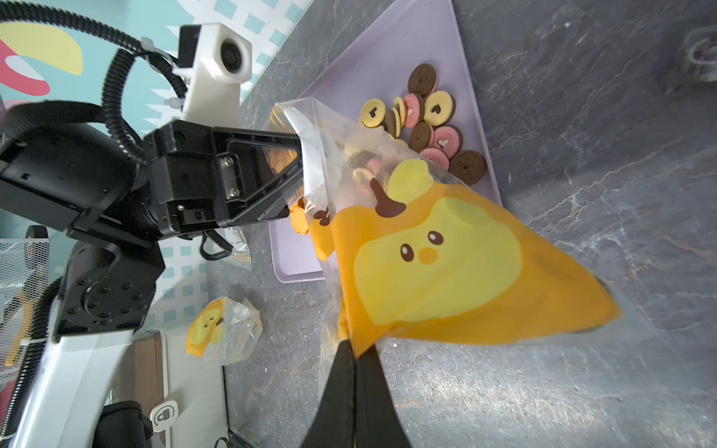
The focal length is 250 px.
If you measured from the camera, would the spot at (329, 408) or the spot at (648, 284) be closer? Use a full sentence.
Comparing the spot at (329, 408) and the spot at (648, 284), the smaller distance from the camera belongs to the spot at (329, 408).

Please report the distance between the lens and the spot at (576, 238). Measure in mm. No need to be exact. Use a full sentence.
The distance between the lens and the spot at (576, 238) is 185 millimetres.

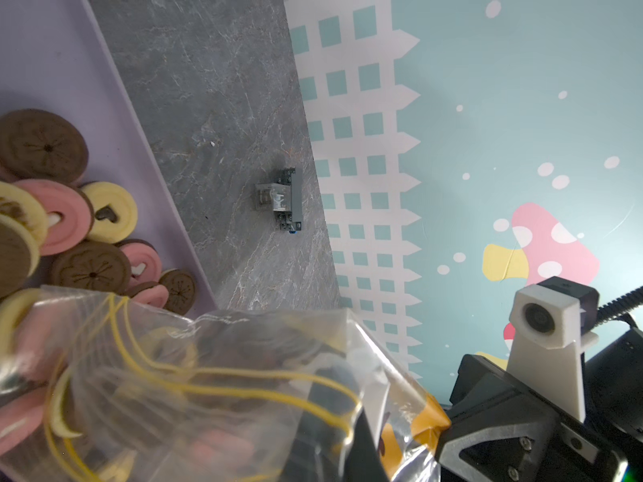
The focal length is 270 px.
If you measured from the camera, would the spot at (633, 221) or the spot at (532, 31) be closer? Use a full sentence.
Comparing the spot at (633, 221) and the spot at (532, 31), the smaller distance from the camera belongs to the spot at (532, 31).

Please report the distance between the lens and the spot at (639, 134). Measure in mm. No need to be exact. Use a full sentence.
The distance between the lens and the spot at (639, 134) is 308 millimetres.

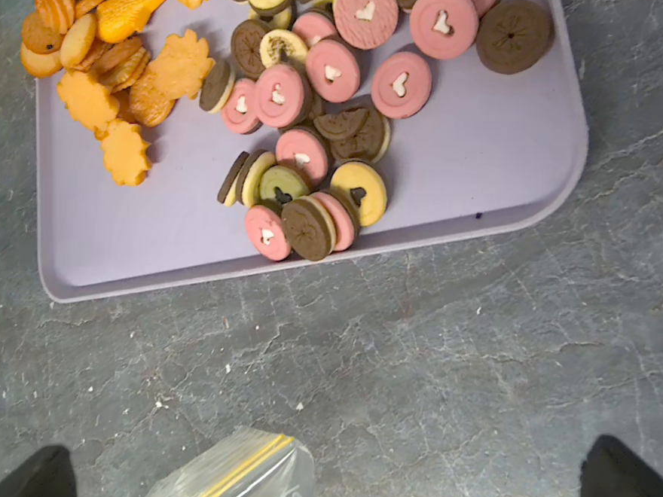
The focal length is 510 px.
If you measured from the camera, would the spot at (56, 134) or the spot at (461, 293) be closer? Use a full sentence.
Comparing the spot at (56, 134) and the spot at (461, 293), the smaller distance from the camera belongs to the spot at (461, 293).

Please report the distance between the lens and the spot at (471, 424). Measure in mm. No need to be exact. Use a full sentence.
The distance between the lens and the spot at (471, 424) is 237 millimetres.

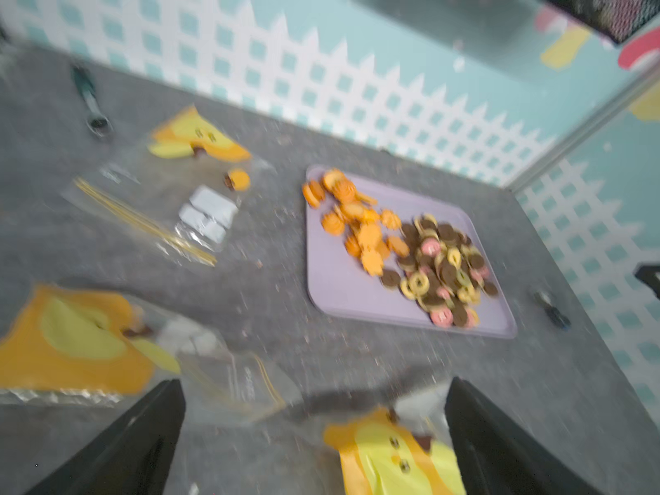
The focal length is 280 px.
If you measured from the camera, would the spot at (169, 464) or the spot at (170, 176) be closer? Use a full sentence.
Comparing the spot at (169, 464) and the spot at (170, 176), the smaller distance from the camera belongs to the spot at (169, 464).

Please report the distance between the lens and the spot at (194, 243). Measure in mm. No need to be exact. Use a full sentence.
The distance between the lens and the spot at (194, 243) is 344 millimetres.

